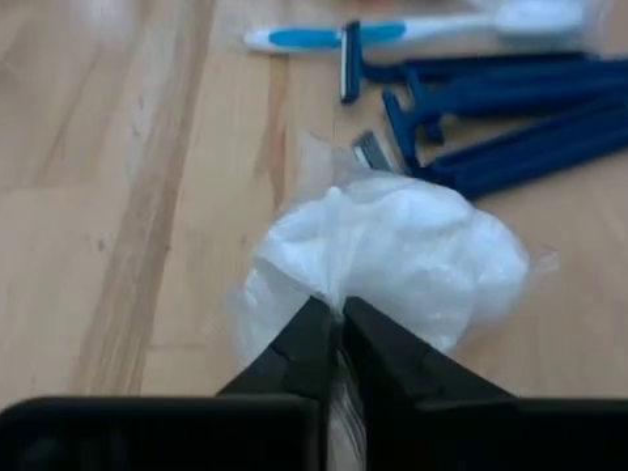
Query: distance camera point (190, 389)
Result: Estimated at 14.0 centimeters.
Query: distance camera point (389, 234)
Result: Estimated at 12.7 centimeters.
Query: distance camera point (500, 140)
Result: Estimated at 17.2 centimeters.
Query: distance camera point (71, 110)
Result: Estimated at 22.5 centimeters.
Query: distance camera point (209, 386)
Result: Estimated at 14.0 centimeters.
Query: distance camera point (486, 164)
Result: Estimated at 17.0 centimeters.
